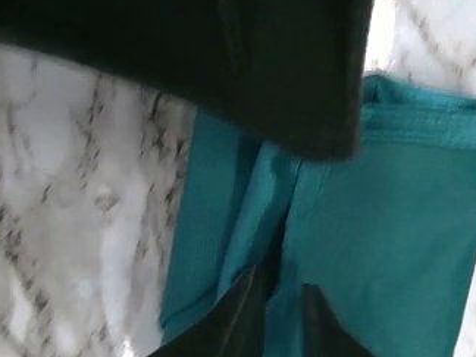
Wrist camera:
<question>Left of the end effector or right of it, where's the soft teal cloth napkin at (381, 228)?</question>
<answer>right</answer>
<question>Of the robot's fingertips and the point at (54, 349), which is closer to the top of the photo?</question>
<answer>the robot's fingertips</answer>
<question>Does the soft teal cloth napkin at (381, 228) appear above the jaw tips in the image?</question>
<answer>yes</answer>
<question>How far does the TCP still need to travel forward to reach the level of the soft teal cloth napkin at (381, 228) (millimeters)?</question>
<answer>20</answer>
